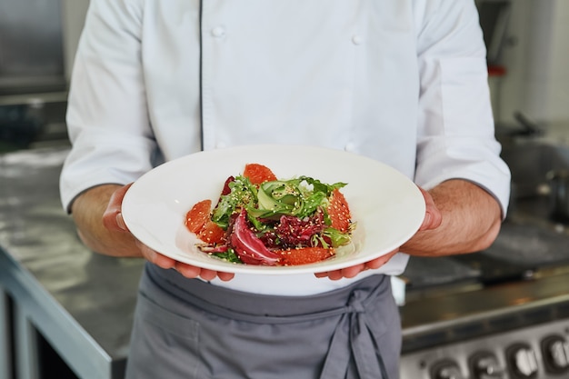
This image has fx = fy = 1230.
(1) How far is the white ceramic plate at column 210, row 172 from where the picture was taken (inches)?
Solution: 49.5 inches
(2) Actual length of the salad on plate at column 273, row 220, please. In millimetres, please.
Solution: 159 millimetres
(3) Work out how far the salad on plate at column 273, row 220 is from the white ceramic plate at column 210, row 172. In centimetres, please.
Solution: 10.3 centimetres
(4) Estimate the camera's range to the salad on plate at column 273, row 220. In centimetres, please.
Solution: 119.1 centimetres
